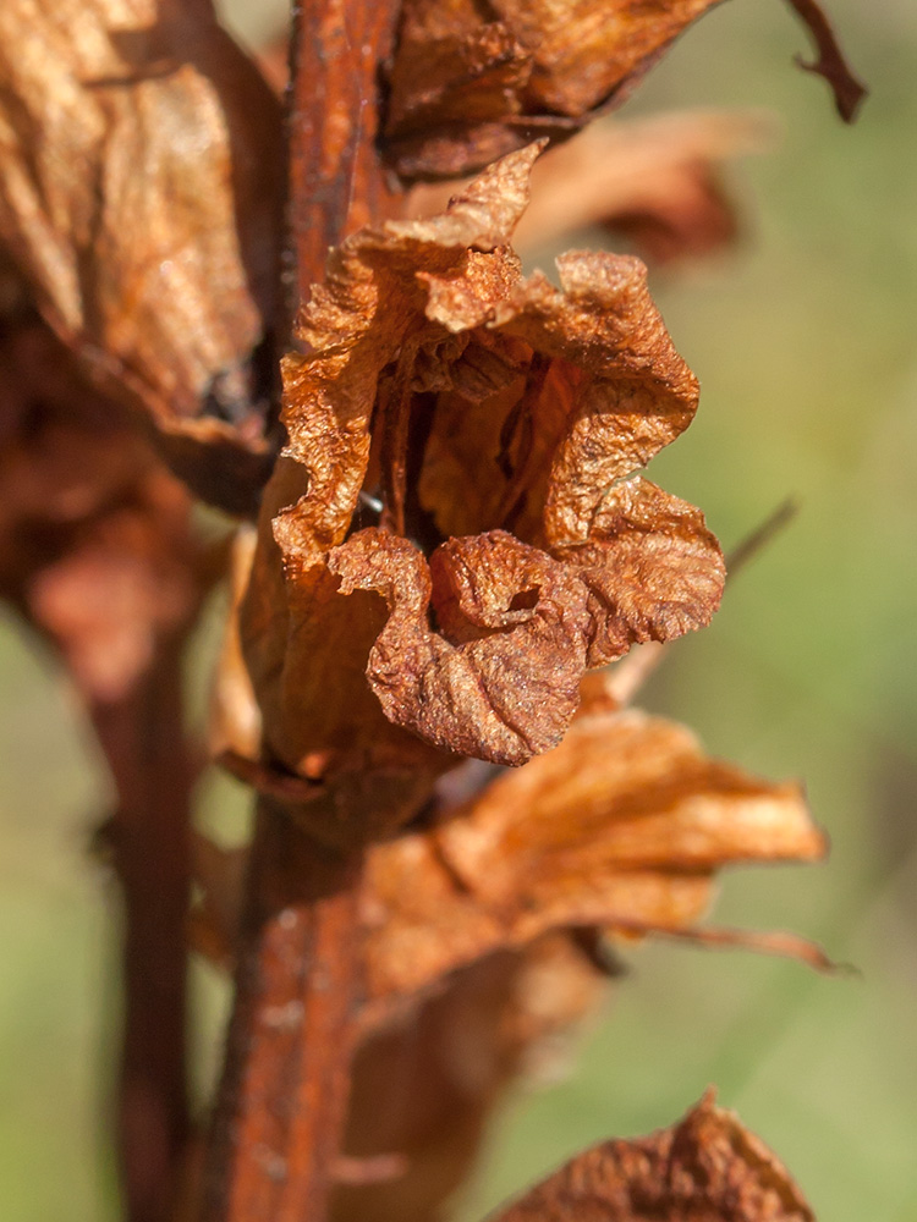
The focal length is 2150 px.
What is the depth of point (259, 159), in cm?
7.2
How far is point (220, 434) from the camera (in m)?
0.07
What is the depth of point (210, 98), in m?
0.07
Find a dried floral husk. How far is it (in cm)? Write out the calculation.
Pixel: (467, 499)
Opposite edges: (394, 812), (536, 147)
Size in the image = √((536 - 394)² + (812 - 147)²) = 680 px
Actual size ≈ 1.9 cm
Depth = focal length × actual size / size in the image = 2150 × 1.9 / 680 = 6.0 cm
